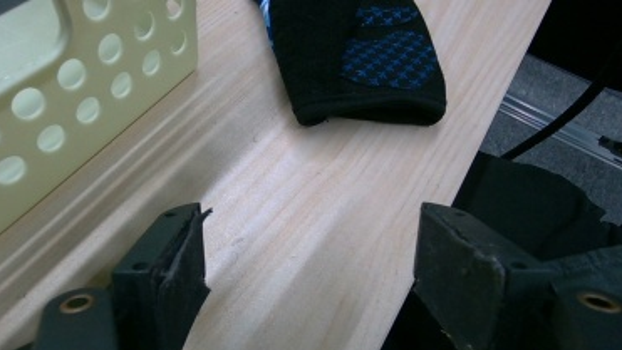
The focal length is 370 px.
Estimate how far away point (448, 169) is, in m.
0.16
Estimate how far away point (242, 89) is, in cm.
16.7
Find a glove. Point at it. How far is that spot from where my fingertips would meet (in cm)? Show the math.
Where the fingertips would meet: at (312, 225), depth ~ 11.4 cm
Glove: at (351, 46), depth ~ 17.3 cm
Ahead = object depth - fingertip depth = 17.3 - 11.4 = 5.9 cm
Right of the fingertips ~ 2.4 cm
Down from the fingertips ~ -8.2 cm
Straight-line distance = sqrt(ahead**2 + right**2 + down**2) = sqrt(5.9**2 + 2.4**2 + (-8.2)**2) = 10.4 cm
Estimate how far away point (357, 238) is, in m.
0.14
